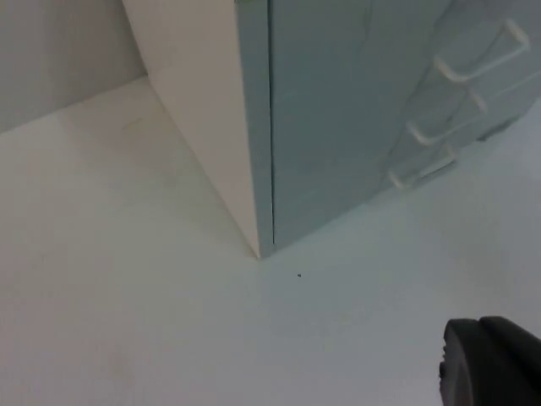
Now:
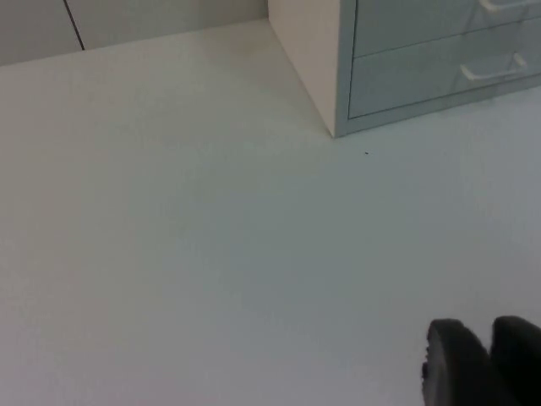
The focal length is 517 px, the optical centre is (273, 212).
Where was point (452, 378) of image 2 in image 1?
on the gripper
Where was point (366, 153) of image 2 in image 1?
[298, 276]
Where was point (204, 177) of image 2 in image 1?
[123, 348]
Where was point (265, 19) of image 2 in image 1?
[145, 78]
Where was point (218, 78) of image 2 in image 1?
[107, 185]
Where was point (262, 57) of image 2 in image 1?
[153, 141]
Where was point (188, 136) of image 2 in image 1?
[91, 287]
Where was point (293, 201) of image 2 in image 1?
[232, 364]
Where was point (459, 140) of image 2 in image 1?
[392, 240]
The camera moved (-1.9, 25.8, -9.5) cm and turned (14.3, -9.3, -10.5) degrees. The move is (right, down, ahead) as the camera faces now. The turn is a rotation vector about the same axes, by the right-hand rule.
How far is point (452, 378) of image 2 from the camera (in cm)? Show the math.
In image 1: it moves with the camera, so can't triangulate
Estimated depth ~ 9.1 cm
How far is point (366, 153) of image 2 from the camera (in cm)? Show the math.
In image 1: (298, 276)
Lens distortion: small
Without the rotation = (298, 276) rotated by (-14.3, 9.3, 10.5) degrees = (362, 429)
Disparity in y = 429 - 153 = 276 px
Pixels from centre = 429 - 212 = 217 px
Depth = (focal length * move down - pixels from centre * move ahead) / disparity = (517 * 25.8 - 217 * (-9.5)) / 276 = (13338.6 - (-2061.5)) / 276 = 15400.1 / 276 = 55.8 cm
